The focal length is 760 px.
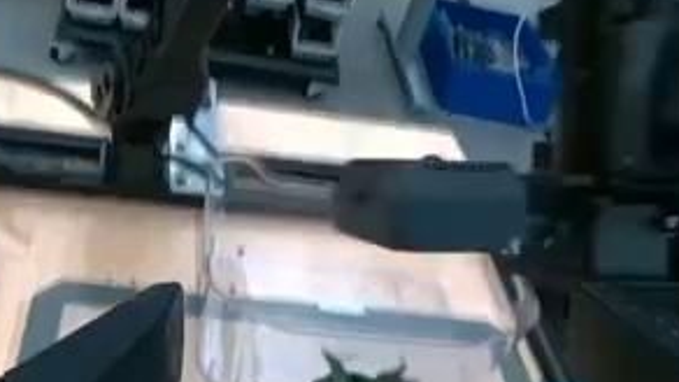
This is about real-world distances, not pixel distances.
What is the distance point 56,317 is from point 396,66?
93.72 inches

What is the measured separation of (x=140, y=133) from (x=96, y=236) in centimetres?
9.8

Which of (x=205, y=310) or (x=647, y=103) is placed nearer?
(x=647, y=103)

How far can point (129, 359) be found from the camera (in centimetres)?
8.0

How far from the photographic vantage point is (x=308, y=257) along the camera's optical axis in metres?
0.707

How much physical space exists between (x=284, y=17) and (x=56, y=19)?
756 millimetres

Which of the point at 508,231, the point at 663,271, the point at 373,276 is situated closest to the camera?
the point at 508,231

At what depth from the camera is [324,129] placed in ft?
2.863

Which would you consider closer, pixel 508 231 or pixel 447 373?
pixel 508 231

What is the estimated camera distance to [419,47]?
2.968 metres

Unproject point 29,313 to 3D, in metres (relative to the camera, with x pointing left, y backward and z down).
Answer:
(0.240, -0.571, 0.094)

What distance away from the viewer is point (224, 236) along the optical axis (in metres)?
0.696

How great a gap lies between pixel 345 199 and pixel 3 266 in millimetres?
486

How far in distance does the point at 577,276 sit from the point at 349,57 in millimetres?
2662

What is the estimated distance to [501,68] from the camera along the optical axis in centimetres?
280.4

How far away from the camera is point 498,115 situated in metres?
2.810

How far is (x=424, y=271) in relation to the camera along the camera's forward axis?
73.7 centimetres

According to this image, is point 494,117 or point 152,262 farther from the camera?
point 494,117

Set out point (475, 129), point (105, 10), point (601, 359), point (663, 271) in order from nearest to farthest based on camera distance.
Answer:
1. point (601, 359)
2. point (663, 271)
3. point (105, 10)
4. point (475, 129)

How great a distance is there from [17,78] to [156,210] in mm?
240

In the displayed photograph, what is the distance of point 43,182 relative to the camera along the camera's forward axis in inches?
26.38

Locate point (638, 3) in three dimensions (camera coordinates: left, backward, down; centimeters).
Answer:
(-7.8, -19.9, -4.9)

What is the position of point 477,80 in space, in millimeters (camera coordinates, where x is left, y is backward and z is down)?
(-492, -2726, -397)
